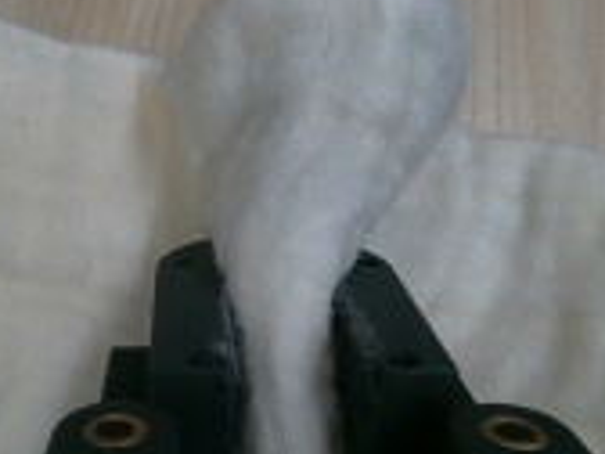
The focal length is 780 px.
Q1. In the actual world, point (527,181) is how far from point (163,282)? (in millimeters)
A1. ~72 mm

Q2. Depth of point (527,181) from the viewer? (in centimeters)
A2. 13.7 cm, roughly.

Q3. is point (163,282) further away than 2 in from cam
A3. Yes

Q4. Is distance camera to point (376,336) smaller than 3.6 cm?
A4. No

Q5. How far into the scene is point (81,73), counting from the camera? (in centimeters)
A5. Depth: 12.8 cm.

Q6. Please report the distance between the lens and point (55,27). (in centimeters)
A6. Its depth is about 13.1 cm.

